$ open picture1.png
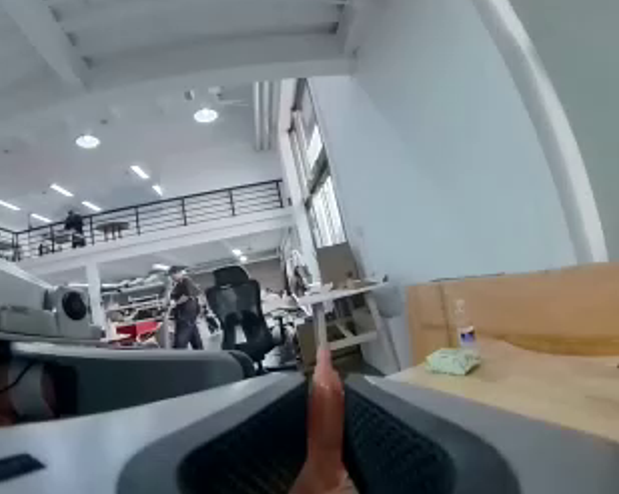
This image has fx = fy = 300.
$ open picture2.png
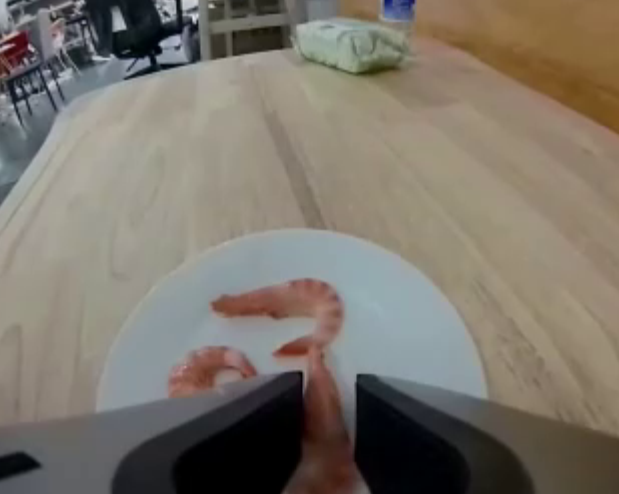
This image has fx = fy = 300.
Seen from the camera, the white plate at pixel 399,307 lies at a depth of 138 millimetres.
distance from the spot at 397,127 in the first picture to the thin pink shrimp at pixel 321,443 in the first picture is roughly 1978 millimetres
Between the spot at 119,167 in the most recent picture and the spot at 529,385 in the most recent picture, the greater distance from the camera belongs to the spot at 119,167 in the most recent picture.
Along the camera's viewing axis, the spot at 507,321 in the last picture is 131 millimetres out.
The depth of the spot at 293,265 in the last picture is 159 millimetres.
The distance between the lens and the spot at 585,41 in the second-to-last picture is 669 millimetres.
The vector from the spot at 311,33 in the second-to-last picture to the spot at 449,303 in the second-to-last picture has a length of 2232 millimetres.
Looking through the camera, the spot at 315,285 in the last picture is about 149 millimetres away.
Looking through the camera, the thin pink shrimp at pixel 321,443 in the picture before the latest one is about 102 millimetres away.
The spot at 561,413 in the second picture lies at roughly 97 millimetres from the camera.
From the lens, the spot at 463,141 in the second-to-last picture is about 1227 millimetres away.
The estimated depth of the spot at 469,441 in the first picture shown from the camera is 61 millimetres.
